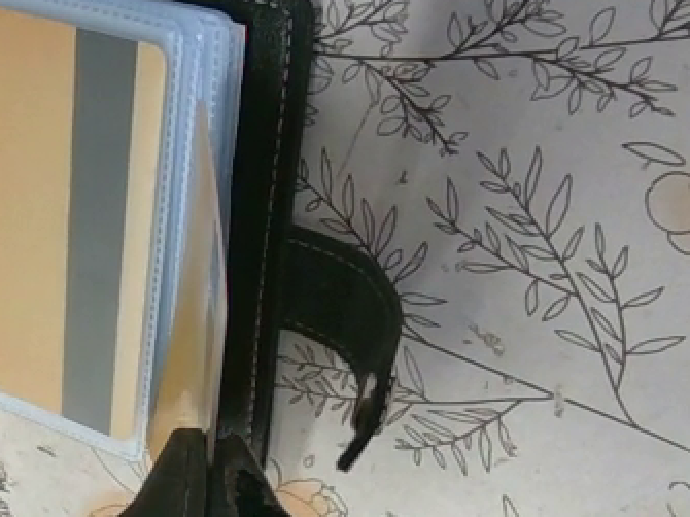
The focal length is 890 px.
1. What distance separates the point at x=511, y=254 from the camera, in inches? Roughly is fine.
Close to 6 in.
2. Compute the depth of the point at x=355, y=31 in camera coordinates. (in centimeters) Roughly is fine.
The point at x=355, y=31 sits about 15 cm away.
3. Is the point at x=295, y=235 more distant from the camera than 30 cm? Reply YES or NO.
NO
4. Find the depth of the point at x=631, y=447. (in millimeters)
Roughly 161 mm from the viewpoint.
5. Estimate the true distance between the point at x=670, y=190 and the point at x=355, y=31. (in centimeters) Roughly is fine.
~6 cm
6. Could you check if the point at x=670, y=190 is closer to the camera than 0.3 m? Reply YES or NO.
YES
